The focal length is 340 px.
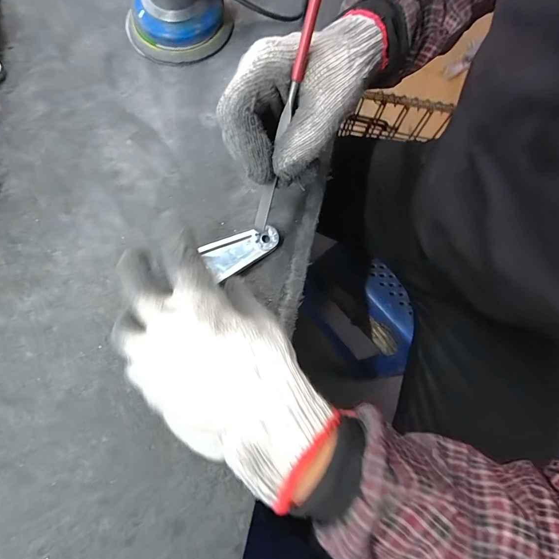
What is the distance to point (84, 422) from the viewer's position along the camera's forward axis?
0.273 meters

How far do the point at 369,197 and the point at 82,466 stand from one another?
1.505 feet

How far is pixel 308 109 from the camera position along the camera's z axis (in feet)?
0.728

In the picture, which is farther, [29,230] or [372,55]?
[29,230]

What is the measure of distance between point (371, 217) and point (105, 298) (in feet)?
1.217

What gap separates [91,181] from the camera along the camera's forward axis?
32.1 cm

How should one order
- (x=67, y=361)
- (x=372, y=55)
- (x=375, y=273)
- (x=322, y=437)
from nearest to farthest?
(x=322, y=437), (x=372, y=55), (x=67, y=361), (x=375, y=273)

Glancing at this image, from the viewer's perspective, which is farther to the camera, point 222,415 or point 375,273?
point 375,273

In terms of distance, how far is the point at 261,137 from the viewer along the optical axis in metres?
0.225

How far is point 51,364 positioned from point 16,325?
1.93 inches

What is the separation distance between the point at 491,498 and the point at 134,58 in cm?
48.7

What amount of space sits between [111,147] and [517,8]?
35.0cm

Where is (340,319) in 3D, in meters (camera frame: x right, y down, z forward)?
(0.169, 0.108, 0.971)

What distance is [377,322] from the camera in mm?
610

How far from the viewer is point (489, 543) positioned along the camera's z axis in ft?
0.618

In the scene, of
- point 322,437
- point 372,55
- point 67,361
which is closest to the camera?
point 322,437

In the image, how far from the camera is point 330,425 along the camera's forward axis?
195mm

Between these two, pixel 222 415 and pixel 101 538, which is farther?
pixel 101 538

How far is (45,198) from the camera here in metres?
0.312

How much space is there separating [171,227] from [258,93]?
6.07 inches

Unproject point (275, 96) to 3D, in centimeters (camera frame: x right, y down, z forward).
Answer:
(-0.3, -12.5, 22.3)

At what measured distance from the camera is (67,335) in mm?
286

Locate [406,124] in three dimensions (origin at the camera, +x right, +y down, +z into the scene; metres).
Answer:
(0.298, -0.370, 0.805)
